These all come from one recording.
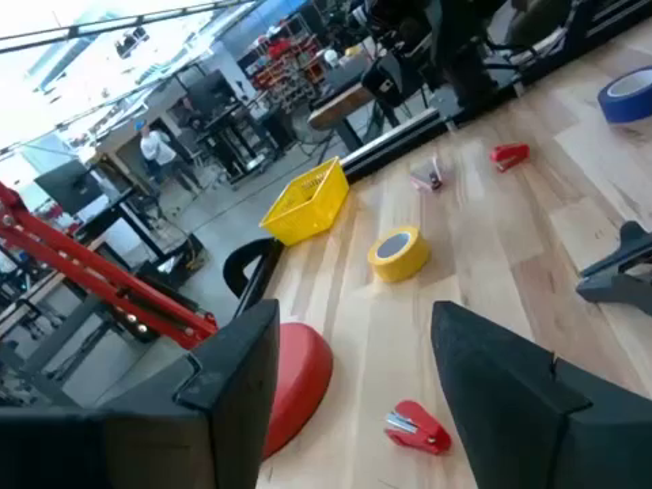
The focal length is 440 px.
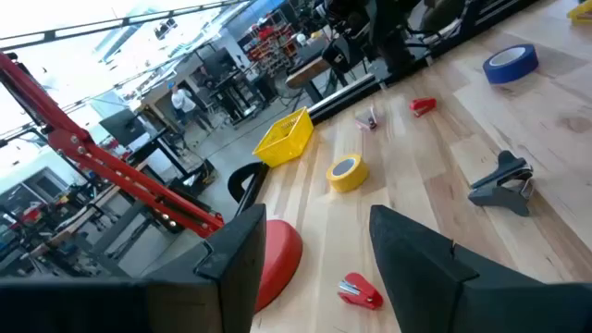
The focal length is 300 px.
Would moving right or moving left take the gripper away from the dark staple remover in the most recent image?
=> left
